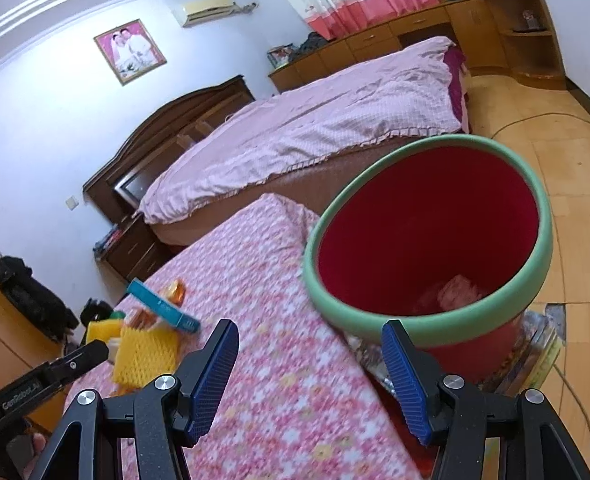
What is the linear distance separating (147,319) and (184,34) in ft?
10.731

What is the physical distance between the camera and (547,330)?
0.281 m

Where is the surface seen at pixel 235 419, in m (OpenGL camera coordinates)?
(-0.051, -0.145, -0.200)

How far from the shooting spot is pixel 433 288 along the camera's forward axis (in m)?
0.420

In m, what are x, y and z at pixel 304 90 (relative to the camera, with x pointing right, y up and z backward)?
(0.063, 1.204, -2.114)

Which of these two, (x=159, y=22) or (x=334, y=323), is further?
(x=159, y=22)

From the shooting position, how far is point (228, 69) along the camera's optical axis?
286.2 centimetres

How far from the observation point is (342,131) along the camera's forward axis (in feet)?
2.672

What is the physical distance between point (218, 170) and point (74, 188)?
4.542 ft

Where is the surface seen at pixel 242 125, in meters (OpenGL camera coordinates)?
(-0.425, 0.920, -2.173)

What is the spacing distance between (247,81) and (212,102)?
2.243 feet

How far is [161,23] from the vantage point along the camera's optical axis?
216.6 centimetres

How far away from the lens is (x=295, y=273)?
0.307 metres

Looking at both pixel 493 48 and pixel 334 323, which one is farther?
pixel 493 48

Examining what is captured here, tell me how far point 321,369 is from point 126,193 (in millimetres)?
2251

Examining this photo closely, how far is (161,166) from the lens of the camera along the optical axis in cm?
220.9

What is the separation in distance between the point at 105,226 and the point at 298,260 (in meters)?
2.215

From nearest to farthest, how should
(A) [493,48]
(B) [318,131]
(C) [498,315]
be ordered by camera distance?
(C) [498,315] → (B) [318,131] → (A) [493,48]

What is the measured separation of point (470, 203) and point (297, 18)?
3.702 meters

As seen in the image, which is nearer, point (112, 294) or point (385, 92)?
point (385, 92)

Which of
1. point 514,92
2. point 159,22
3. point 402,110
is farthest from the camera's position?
point 159,22

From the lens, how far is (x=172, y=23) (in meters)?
2.262

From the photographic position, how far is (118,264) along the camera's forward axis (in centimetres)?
173.3
